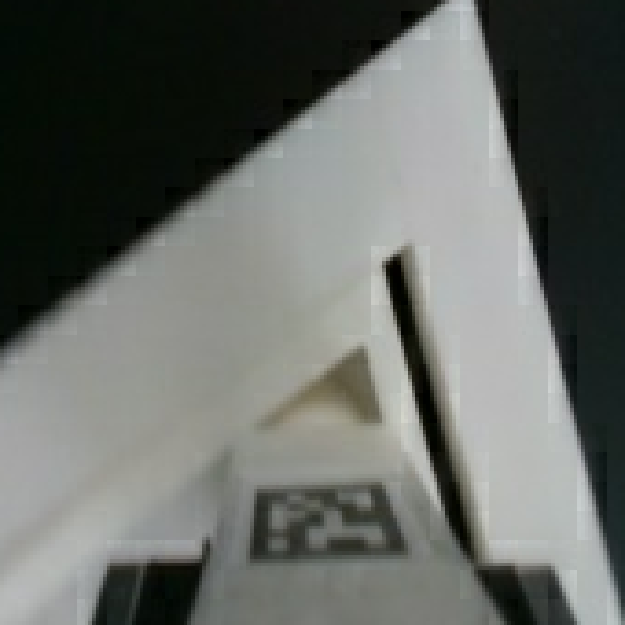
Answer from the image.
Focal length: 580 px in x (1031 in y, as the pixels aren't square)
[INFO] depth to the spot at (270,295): 4.3 in
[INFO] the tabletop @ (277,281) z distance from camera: 4.3 in
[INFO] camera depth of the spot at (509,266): 4.3 in
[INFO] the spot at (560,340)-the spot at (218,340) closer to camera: the spot at (218,340)
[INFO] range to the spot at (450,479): 4.6 in
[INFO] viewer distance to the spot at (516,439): 4.4 in
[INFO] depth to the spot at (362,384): 4.6 in
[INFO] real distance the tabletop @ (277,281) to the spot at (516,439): 1.9 in
